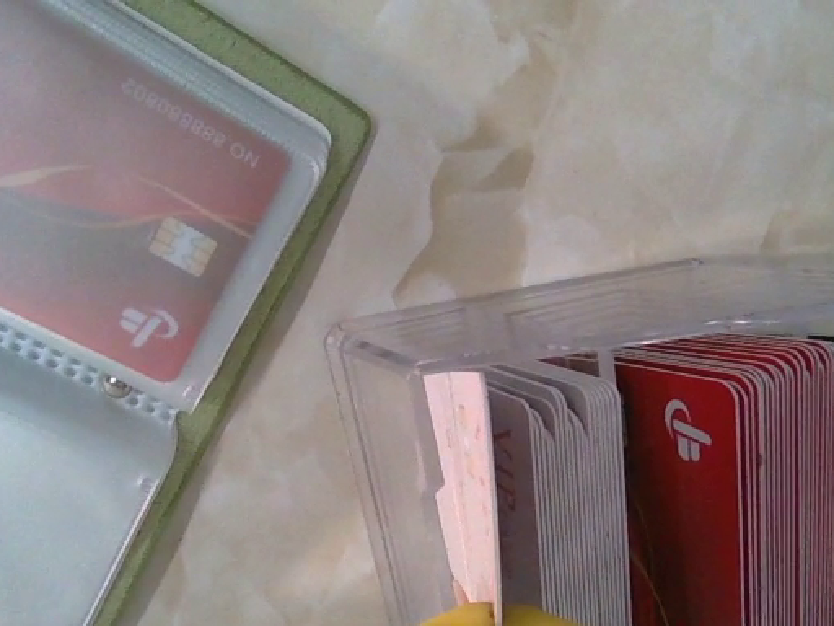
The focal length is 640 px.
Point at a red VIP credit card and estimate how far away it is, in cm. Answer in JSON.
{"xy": [122, 196], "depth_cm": 12.4}
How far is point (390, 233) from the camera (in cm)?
14.7
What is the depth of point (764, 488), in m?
0.102
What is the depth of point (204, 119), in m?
0.126
